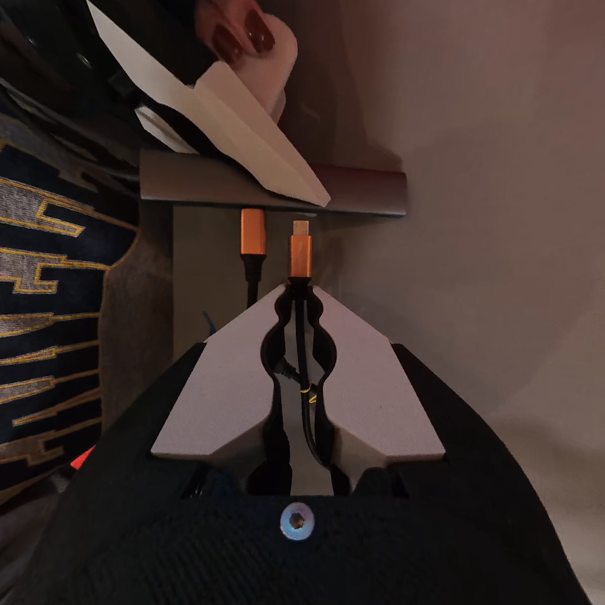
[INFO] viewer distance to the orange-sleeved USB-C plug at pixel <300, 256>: 135 millimetres
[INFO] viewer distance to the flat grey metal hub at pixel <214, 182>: 128 millimetres
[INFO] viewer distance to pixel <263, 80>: 121 millimetres
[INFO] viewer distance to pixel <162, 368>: 314 millimetres
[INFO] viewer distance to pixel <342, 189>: 139 millimetres
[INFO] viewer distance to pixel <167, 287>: 270 millimetres
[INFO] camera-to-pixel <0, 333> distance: 182 millimetres
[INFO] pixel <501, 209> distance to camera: 138 millimetres
